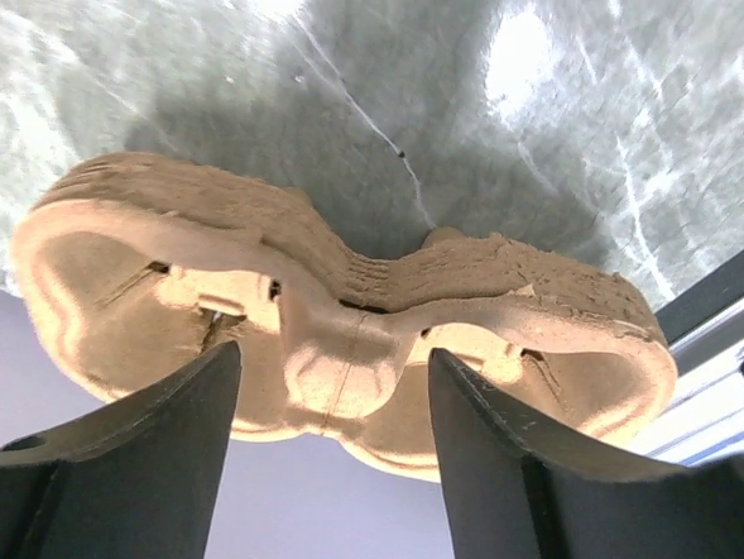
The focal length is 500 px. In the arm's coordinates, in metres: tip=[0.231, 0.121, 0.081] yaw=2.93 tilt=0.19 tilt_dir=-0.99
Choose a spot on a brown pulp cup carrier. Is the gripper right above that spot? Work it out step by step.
Brown pulp cup carrier: pixel (143, 245)
Where the gripper would land: (340, 331)
Error right in the picture ≈ -0.054 m
Error up in the picture ≈ 0.032 m
Picture right, in the arm's axes = (cos(yaw), sin(yaw)) = (cos(2.93), sin(2.93)) = (-0.978, 0.210)
Picture up, in the arm's axes = (-sin(yaw), cos(yaw)) = (-0.210, -0.978)
Move = error right × picture right + error up × picture up = -0.054 × (-0.978, 0.210) + 0.032 × (-0.210, -0.978) = (0.046, -0.043) m
Goal = tip + move = (0.231, 0.121) + (0.046, -0.043) = (0.277, 0.078) m
Length of the move = √(0.046² + (-0.043)²) = 0.063 m
Lined up (within 0.02 m)? 0.063 ≥ 0.02, so no
